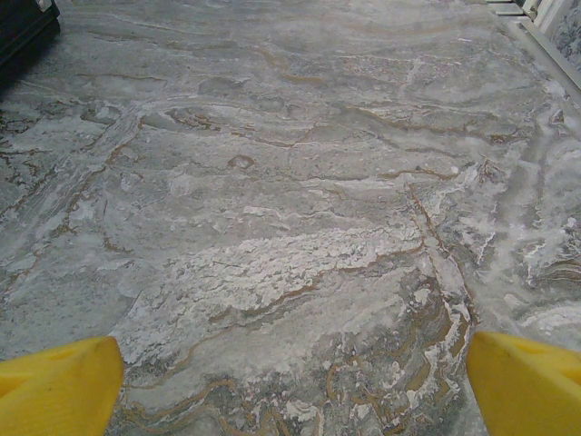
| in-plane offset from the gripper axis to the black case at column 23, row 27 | left: 18.6 cm, up: 8.7 cm |
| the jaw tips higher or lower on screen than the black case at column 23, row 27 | lower |
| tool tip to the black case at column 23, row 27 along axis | 20.8 cm |
